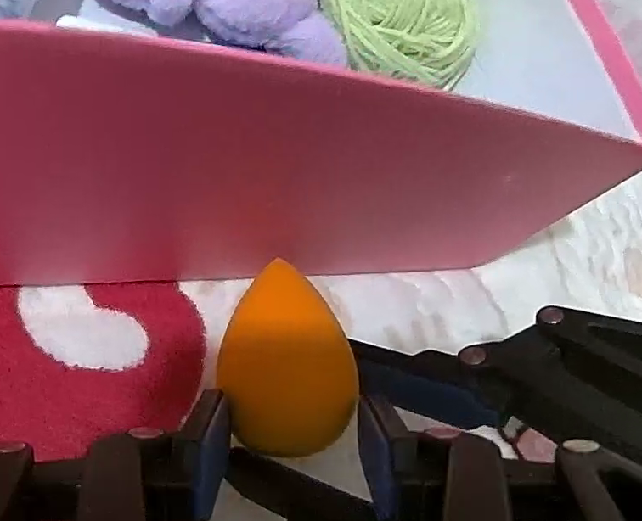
point (419, 237) z-depth: 8.6 inches.
dist the pink box near (112, 159) to point (174, 287): 3.3 inches.
